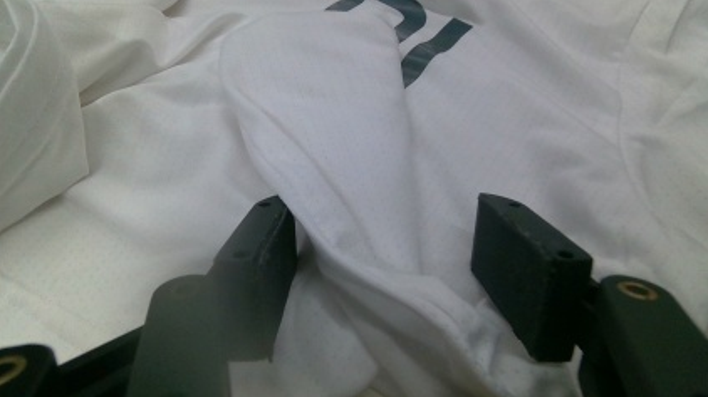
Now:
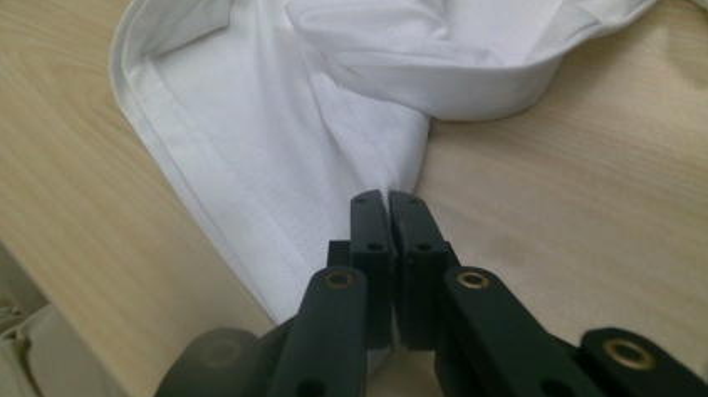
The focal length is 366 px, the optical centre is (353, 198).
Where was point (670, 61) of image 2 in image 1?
out of view
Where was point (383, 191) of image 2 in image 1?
moved
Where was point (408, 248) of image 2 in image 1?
on the gripper
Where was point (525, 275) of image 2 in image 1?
out of view
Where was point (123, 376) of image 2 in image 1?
out of view
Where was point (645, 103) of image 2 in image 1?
out of view
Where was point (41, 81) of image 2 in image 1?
out of view
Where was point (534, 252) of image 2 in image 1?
out of view
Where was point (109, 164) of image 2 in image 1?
out of view
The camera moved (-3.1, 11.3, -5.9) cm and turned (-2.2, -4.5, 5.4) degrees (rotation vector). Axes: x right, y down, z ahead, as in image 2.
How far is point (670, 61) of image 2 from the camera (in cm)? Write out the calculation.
Match in image 1: out of view, so can't triangulate
Depth ≈ 13.3 cm
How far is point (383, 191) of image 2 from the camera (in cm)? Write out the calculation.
Match in image 1: it moved, so can't triangulate
Depth ≈ 10.4 cm
